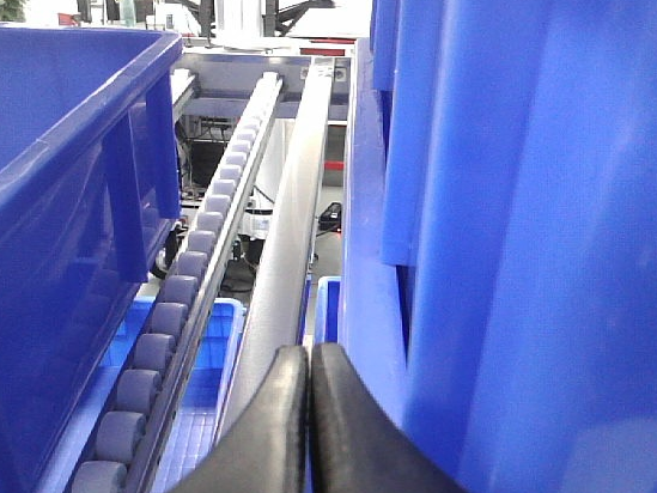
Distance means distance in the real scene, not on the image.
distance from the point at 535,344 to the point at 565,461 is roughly 2.3 cm
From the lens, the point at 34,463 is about 30.2 cm away.
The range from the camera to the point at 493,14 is 10.8 cm.
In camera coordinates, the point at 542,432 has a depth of 11.6 cm.
